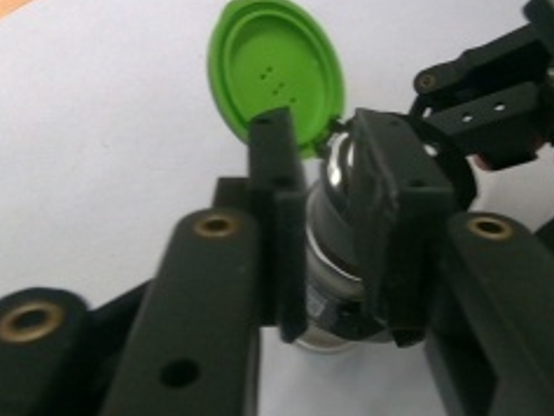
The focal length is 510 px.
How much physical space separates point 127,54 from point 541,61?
20.4 centimetres

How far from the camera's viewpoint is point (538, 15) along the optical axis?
0.401 feet

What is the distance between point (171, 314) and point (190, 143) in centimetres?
19.6

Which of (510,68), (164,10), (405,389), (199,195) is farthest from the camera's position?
(164,10)

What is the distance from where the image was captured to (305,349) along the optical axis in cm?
20.4

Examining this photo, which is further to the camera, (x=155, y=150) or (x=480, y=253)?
(x=155, y=150)

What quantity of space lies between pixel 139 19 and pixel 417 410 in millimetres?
244

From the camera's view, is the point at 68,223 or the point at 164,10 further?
the point at 164,10

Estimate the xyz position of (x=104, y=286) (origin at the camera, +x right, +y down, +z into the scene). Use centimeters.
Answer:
(-7.0, 3.2, 20.8)

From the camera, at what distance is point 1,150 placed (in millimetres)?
234

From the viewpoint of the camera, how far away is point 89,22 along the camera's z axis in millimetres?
280

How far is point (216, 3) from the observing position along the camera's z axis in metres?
0.30

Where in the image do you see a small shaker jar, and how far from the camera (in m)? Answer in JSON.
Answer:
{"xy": [333, 260], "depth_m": 0.140}

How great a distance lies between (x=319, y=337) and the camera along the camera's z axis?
193mm

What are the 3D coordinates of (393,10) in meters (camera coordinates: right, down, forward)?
(0.073, -0.124, 0.314)

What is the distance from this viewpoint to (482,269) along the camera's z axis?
0.213 ft

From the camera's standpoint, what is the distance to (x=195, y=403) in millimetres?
48

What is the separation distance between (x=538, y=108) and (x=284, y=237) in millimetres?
104
